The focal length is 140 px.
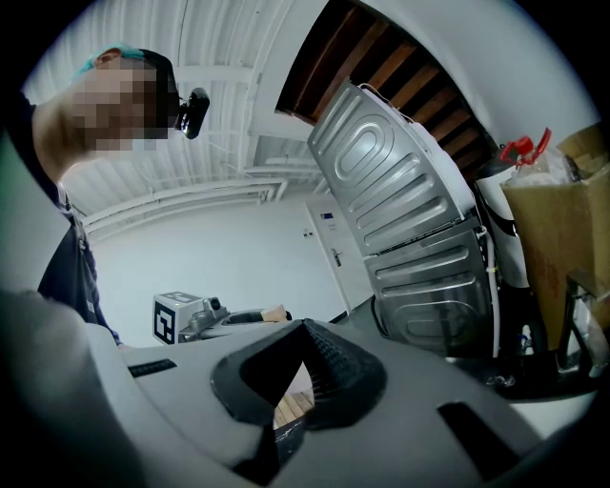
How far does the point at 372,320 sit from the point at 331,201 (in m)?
2.29

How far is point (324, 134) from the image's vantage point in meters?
0.70

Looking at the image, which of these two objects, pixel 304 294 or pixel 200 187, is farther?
pixel 304 294

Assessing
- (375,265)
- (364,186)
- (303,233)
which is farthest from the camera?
(303,233)

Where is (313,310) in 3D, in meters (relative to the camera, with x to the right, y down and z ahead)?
(0.125, 0.921, 2.014)

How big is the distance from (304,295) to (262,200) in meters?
1.60

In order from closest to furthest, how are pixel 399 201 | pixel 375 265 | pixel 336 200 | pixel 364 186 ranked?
pixel 399 201 → pixel 364 186 → pixel 375 265 → pixel 336 200

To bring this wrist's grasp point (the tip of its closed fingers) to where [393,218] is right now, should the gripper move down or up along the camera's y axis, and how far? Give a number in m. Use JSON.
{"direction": "up", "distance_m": 0.173}

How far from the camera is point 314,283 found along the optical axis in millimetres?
2147

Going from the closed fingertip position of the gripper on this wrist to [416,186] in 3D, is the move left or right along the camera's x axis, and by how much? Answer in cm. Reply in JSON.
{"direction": "right", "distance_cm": 41.3}

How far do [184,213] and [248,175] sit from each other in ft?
3.47

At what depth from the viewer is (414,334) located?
52.3 centimetres

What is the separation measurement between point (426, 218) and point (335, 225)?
2.31m

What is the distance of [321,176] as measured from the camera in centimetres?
243.5

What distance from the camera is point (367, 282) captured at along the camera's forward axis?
2.60 meters

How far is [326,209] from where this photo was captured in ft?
8.96

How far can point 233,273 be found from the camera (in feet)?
5.68

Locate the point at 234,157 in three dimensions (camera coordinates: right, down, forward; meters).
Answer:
(-0.915, -1.185, 1.601)

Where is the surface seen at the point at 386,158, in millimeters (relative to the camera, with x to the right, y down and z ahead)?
(331, -360, 480)

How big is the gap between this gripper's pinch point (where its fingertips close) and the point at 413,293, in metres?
0.64

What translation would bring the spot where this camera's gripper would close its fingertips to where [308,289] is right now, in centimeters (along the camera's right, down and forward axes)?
(6.2, 56.5, 197.7)

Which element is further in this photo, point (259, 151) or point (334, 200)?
point (334, 200)

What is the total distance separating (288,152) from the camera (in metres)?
1.85

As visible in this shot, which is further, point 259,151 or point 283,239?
point 283,239

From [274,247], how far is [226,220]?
0.79m

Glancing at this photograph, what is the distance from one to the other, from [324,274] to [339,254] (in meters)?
0.51

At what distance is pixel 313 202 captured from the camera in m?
2.65
